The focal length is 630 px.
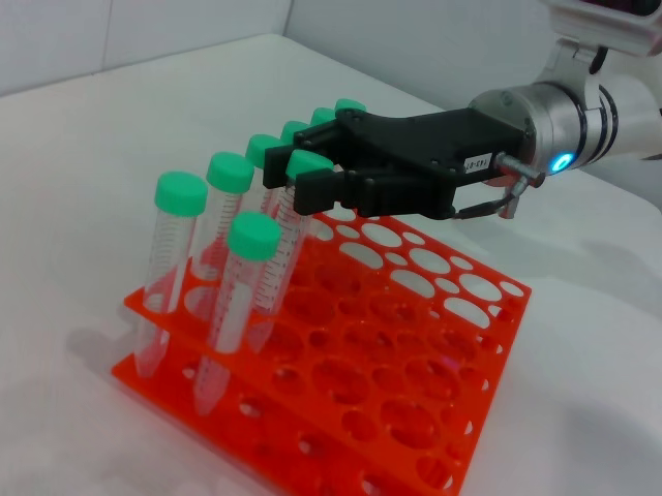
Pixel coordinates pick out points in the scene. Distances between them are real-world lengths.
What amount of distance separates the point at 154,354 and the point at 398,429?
0.118 meters

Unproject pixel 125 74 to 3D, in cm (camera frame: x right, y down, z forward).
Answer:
(-19.3, -17.2, 61.8)

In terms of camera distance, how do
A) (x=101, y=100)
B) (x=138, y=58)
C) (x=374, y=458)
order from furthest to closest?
(x=138, y=58) → (x=101, y=100) → (x=374, y=458)

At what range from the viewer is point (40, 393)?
0.941 feet

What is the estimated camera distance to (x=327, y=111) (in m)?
0.374

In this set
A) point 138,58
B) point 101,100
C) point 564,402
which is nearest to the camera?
point 564,402

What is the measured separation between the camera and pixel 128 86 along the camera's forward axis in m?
0.599

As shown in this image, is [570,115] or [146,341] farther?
[570,115]

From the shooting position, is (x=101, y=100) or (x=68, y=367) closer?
(x=68, y=367)

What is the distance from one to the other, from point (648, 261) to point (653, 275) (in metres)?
0.028

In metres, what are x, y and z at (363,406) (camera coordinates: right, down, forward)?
(0.017, 0.068, 0.273)

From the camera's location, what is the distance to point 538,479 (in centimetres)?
34.7

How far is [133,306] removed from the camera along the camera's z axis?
27.9 centimetres

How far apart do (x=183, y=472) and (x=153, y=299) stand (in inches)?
3.04

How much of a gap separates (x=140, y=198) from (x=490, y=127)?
24.4 centimetres

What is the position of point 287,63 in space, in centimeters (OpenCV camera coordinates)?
(-4.8, -24.4, 82.2)

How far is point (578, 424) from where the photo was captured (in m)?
0.398

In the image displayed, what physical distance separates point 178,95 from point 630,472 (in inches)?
19.49

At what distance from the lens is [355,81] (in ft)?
2.823

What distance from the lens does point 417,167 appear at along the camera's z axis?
298mm

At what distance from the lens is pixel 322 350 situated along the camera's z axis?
298 mm

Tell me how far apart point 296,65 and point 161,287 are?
2.007ft

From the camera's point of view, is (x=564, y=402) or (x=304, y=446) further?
(x=564, y=402)
